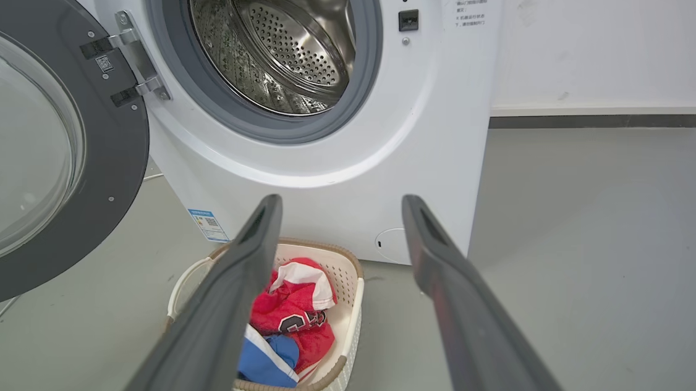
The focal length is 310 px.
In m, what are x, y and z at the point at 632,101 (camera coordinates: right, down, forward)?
(0.808, -0.267, 0.856)

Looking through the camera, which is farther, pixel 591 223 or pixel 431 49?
pixel 591 223

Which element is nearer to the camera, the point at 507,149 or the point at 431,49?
the point at 431,49

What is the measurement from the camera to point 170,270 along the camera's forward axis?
750 millimetres

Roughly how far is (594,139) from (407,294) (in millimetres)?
755

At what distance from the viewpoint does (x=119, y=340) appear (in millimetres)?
624

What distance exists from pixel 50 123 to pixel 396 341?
2.064 ft

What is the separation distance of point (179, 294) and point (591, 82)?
3.711 feet

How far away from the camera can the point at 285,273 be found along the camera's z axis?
1.885ft

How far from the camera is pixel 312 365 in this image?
1.684 ft

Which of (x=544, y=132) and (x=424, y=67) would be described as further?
(x=544, y=132)

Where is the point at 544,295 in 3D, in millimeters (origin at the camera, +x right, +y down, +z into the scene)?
(366, 187, 580)

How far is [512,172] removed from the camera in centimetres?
84.9

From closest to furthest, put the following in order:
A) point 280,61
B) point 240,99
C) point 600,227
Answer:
1. point 240,99
2. point 600,227
3. point 280,61

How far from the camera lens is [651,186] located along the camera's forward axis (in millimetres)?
729

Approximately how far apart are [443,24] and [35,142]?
535mm

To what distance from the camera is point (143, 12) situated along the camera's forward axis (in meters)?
0.41

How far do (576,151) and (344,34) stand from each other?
2.373ft

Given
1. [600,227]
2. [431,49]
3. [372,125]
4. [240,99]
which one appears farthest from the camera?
[600,227]

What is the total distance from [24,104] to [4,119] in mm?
29

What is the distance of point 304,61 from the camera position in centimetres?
77.8

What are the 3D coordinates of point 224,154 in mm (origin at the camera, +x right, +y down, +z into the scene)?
(-232, -77, 559)

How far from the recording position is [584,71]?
836 mm
